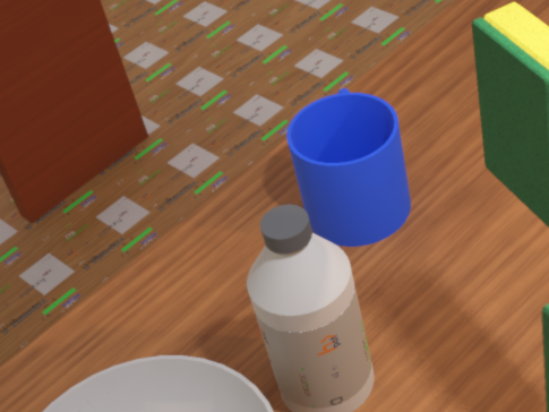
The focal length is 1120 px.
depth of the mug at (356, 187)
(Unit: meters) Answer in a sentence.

From where the picture was taken, the mug at (356, 187) is about 0.837 m away.

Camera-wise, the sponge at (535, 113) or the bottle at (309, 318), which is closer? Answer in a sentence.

Of the sponge at (535, 113) and the bottle at (309, 318), the camera is closer to the sponge.

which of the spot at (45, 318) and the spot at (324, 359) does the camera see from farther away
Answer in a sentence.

Checking the spot at (45, 318) against the spot at (324, 359), the farther from the camera turns out to be the spot at (45, 318).

